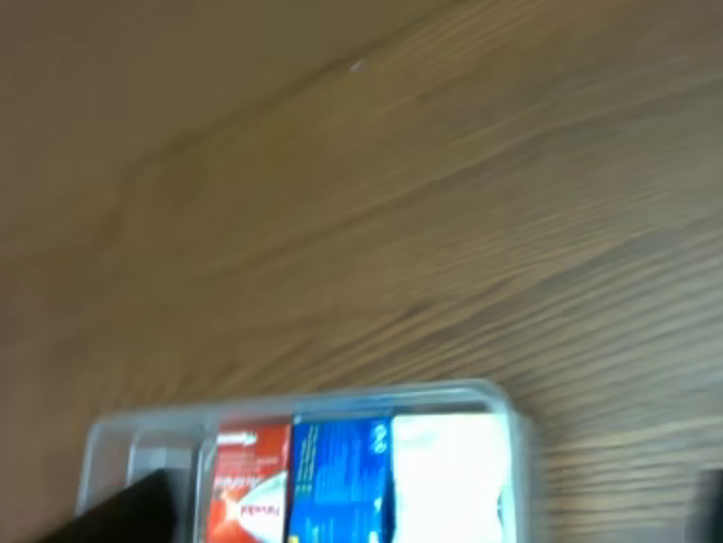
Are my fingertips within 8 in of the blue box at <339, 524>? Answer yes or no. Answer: No
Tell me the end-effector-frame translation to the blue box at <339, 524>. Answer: Left by 2.5 in, down by 9.6 in and forward by 9.0 in
